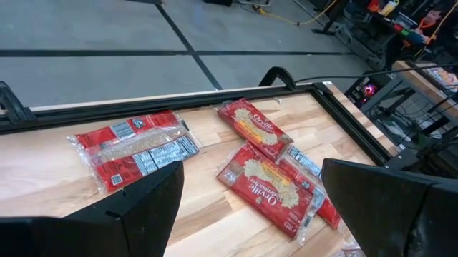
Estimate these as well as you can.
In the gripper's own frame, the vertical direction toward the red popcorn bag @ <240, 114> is down.
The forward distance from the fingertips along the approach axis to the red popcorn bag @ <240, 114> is 41 cm.
